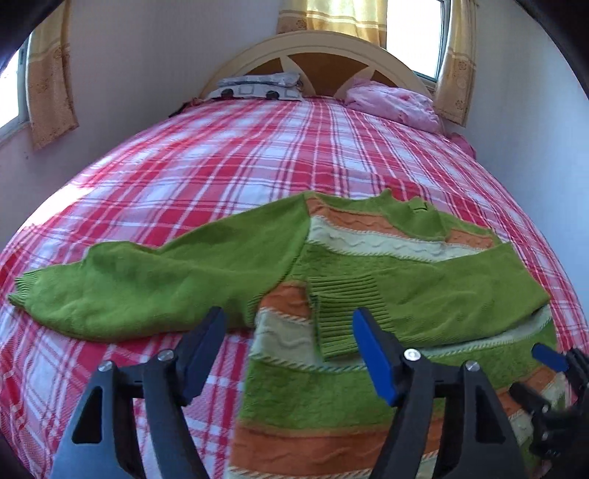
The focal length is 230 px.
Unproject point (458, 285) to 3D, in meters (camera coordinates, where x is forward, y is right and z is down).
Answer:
(0.200, 0.194, 0.038)

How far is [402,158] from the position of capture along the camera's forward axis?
19.41 inches

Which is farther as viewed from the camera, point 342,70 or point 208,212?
point 342,70

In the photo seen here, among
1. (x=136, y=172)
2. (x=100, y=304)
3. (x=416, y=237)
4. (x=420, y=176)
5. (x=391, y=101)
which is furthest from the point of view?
(x=391, y=101)

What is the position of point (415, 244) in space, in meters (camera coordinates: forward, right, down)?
(0.247, 0.158, -0.009)

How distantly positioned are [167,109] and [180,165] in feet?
5.47

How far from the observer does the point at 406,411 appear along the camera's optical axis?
0.148ft

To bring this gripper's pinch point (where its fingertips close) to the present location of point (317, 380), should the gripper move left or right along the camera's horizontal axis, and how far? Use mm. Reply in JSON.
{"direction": "right", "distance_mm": 21}

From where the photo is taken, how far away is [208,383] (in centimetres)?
13.7

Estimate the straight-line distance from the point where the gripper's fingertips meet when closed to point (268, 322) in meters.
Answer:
0.03

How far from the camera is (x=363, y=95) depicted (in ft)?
3.28

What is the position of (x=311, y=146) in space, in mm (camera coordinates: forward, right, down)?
(474, 55, -239)

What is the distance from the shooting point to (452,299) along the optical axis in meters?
0.17

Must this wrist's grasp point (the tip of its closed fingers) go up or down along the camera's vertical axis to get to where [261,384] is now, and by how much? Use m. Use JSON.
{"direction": "down", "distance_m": 0.054}

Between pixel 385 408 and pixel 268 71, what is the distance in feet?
5.77

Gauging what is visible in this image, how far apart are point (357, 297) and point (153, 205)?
11.69 inches

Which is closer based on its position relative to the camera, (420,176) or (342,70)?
(420,176)

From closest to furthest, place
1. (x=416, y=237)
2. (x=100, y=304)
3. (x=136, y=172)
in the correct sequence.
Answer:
(x=100, y=304), (x=416, y=237), (x=136, y=172)

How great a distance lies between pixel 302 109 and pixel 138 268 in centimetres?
94.7

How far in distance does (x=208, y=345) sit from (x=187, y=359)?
1.7 centimetres

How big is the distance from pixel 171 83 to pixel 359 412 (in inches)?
83.94

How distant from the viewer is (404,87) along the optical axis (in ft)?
3.61

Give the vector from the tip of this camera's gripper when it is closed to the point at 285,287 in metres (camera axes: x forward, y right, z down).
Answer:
(0.054, -0.001, -0.005)

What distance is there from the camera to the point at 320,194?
290 mm

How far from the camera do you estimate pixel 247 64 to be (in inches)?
46.49

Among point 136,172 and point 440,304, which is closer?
point 440,304

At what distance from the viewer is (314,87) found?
1.26 metres
